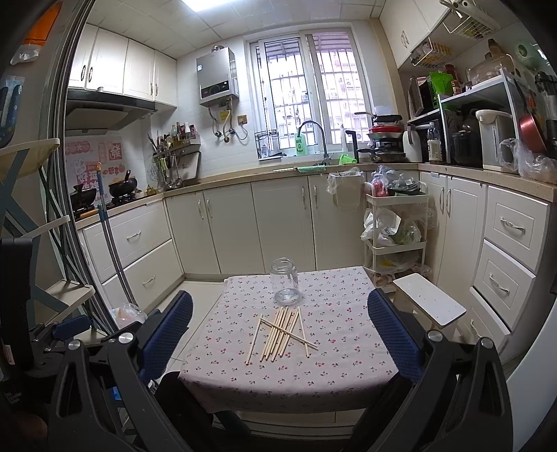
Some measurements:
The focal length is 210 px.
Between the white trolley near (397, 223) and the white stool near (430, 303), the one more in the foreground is the white stool.
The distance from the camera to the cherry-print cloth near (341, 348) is 439 millimeters.
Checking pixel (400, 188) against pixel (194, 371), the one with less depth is pixel (194, 371).
